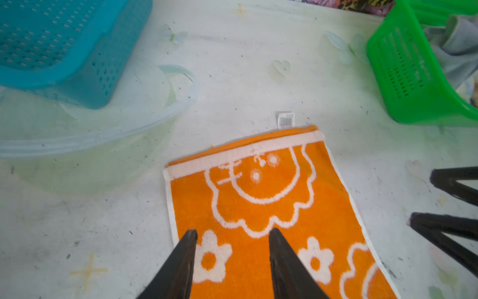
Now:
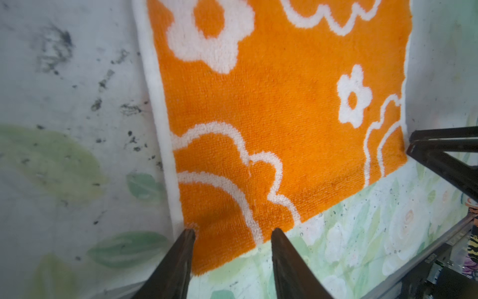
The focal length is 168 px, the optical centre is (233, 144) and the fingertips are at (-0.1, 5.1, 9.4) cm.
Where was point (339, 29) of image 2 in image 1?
[288, 223]
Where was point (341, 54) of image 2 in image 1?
[294, 237]
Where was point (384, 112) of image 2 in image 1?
[352, 260]
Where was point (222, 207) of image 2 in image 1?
out of view
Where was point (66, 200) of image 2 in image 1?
out of view
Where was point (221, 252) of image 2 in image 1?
out of view
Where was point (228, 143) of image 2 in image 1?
out of view
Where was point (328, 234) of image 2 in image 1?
out of view
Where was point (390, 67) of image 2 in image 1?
[342, 225]
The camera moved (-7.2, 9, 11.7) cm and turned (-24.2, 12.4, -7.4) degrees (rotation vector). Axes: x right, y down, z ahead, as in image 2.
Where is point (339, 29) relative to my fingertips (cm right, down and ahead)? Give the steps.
Same point in image 1: (288, 223)
Lens distortion: small, but non-square pixels can throw off triangulation
Depth ≈ 12.8 cm
Right of the camera ≈ 8.1 cm
Down from the camera ≈ -8.2 cm
Offset = (right, down, depth) − fingertips = (8.1, -8.2, 12.8) − (-0.1, 5.1, 9.4) = (8.2, -13.3, 3.4) cm
Would the fingertips close on that exact spot? no
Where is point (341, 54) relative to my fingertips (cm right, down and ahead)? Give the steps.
Same point in image 1: (294, 237)
Lens distortion: small, but non-square pixels can throw off triangulation
Depth ≈ 13.2 cm
Right of the camera ≈ 8.6 cm
Down from the camera ≈ -6.6 cm
Offset = (right, down, depth) − fingertips = (8.6, -6.6, 13.2) − (-0.1, 5.1, 9.4) = (8.7, -11.7, 3.8) cm
Would the fingertips close on that exact spot? no
